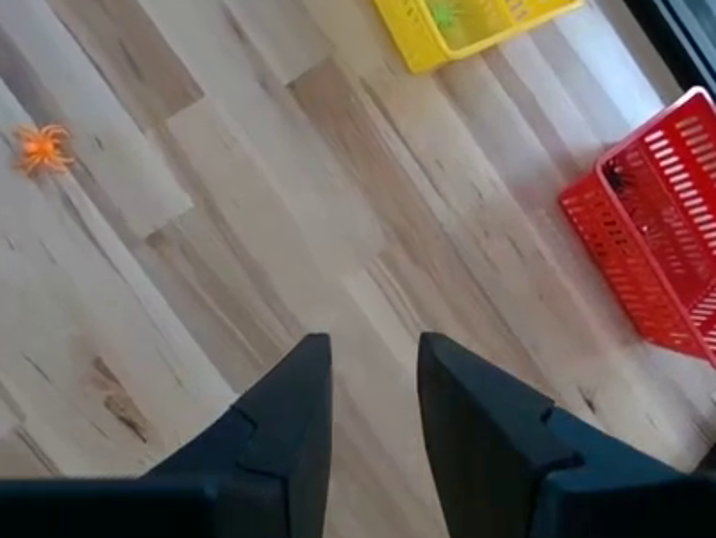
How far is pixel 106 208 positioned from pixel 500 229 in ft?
0.806

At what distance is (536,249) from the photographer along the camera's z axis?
1.304ft

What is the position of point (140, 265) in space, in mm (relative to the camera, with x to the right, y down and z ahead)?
(-119, -2, 310)

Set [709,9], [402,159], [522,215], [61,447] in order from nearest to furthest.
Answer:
1. [61,447]
2. [402,159]
3. [522,215]
4. [709,9]

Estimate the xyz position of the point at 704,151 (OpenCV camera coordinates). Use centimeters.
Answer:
(23.6, -8.1, 40.4)

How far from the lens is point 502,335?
381 millimetres

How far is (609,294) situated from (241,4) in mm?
311

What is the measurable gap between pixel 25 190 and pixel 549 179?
0.328m

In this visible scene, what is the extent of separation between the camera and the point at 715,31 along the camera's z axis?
5.736 feet

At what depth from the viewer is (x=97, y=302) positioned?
11.82 inches

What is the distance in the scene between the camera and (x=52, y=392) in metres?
0.288

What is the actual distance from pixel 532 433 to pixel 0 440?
0.964 feet

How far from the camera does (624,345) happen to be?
412mm

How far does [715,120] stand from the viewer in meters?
0.390

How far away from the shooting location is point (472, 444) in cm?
8.0

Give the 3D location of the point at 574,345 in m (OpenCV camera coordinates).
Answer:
(0.145, 0.051, 0.398)

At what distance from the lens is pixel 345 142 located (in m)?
0.359

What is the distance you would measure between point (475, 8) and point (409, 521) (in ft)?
1.112

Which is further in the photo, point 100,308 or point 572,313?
point 572,313

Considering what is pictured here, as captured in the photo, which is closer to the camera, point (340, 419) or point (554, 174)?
point (340, 419)

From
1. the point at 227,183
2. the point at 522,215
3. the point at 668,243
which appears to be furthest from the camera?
the point at 668,243

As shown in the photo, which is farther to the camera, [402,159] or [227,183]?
[402,159]

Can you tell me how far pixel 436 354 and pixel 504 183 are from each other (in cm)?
31.9
